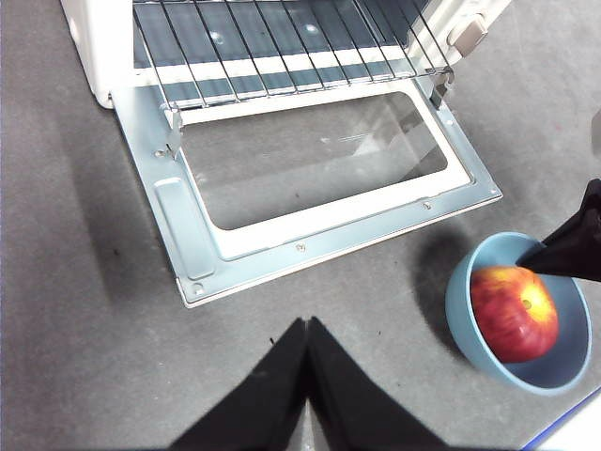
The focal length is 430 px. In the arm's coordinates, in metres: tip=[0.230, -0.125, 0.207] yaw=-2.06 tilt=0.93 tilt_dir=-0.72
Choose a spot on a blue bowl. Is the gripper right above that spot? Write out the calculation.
Blue bowl: at (549, 375)
Going straight down, the gripper lands at: (224, 414)
Offset right in the image ≈ 0.228 m
Offset up in the image ≈ 0.027 m
Image right, in the arm's axes = (cos(yaw), sin(yaw)) = (cos(-2.06), sin(-2.06)) = (-0.470, -0.883)
Image up, in the arm's axes = (-sin(yaw), cos(yaw)) = (0.883, -0.470)
Move = offset right · image right + offset up · image up = 0.228 · (-0.470, -0.883) + 0.027 · (0.883, -0.470) = (-0.083, -0.214) m
Goal = tip + move = (0.230, -0.125) + (-0.083, -0.214) = (0.147, -0.339) m
Length of the move = √((-0.083)² + (-0.214)²) = 0.230 m
Lined up (within 0.02 m)? 0.230 ≥ 0.02, so no
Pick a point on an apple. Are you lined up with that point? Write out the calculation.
Apple: at (512, 301)
Going straight down, the gripper lands at: (224, 414)
Offset right in the image ≈ 0.194 m
Offset up in the image ≈ 0.075 m
Image right, in the arm's axes = (cos(yaw), sin(yaw)) = (cos(-2.06), sin(-2.06)) = (-0.470, -0.883)
Image up, in the arm's axes = (-sin(yaw), cos(yaw)) = (0.883, -0.470)
Move = offset right · image right + offset up · image up = 0.194 · (-0.470, -0.883) + 0.075 · (0.883, -0.470) = (-0.025, -0.207) m
Goal = tip + move = (0.230, -0.125) + (-0.025, -0.207) = (0.205, -0.332) m
Length of the move = √((-0.025)² + (-0.207)²) = 0.209 m
Lined up (within 0.02 m)? 0.209 ≥ 0.02, so no
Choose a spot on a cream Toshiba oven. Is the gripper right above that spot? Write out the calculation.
Cream Toshiba oven: at (295, 138)
Going straight down, the gripper lands at: (224, 414)
Offset right in the image ≈ 0.041 m
Offset up in the image ≈ 0.234 m
Image right, in the arm's axes = (cos(yaw), sin(yaw)) = (cos(-2.06), sin(-2.06)) = (-0.470, -0.883)
Image up, in the arm's axes = (-sin(yaw), cos(yaw)) = (0.883, -0.470)
Move = offset right · image right + offset up · image up = 0.041 · (-0.470, -0.883) + 0.234 · (0.883, -0.470) = (0.187, -0.146) m
Goal = tip + move = (0.230, -0.125) + (0.187, -0.146) = (0.417, -0.271) m
Length of the move = √(0.187² + (-0.146)²) = 0.237 m
Lined up (within 0.02 m)? 0.237 ≥ 0.02, so no
